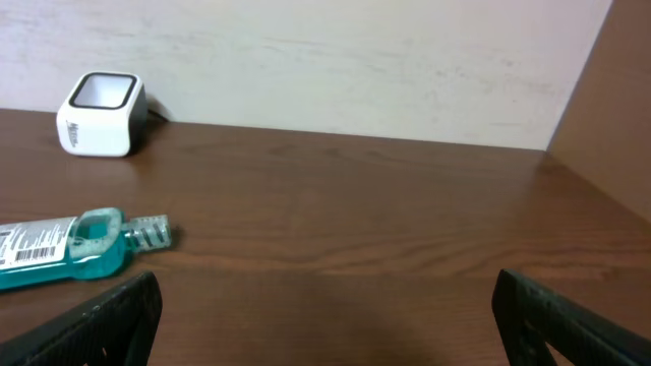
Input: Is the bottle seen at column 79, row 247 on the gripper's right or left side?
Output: left
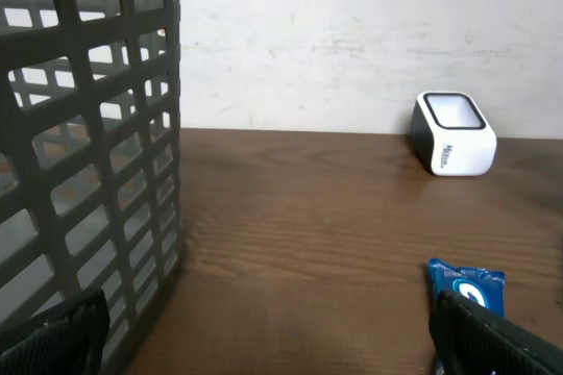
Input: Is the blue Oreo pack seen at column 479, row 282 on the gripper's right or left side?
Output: right
